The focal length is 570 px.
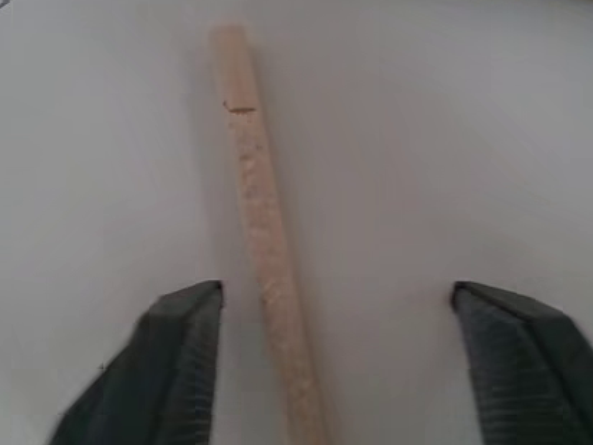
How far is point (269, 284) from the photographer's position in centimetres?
10.0

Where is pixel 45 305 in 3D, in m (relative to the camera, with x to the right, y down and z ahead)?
(-0.048, 0.016, 0.106)

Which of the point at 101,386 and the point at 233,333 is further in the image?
the point at 233,333

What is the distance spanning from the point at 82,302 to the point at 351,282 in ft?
0.164

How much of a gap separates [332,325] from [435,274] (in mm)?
20

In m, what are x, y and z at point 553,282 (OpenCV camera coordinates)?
(0.045, 0.011, 0.099)

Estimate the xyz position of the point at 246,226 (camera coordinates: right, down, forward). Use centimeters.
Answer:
(-0.9, 0.1, 10.3)

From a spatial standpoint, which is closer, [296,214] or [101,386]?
[101,386]

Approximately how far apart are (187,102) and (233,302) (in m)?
0.039

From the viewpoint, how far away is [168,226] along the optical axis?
0.105 m

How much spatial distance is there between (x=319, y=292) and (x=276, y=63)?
0.044 metres

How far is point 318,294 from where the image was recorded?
0.102 m

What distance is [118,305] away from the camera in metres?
0.104

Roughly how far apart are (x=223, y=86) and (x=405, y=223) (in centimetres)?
4.2

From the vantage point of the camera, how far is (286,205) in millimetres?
105

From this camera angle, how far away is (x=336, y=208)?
104 millimetres

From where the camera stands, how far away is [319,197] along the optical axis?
10.5 centimetres

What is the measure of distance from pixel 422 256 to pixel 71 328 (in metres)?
0.066

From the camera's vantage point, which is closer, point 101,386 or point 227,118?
point 101,386

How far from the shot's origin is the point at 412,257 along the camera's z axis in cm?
10.2

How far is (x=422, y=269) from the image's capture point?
4.00 inches
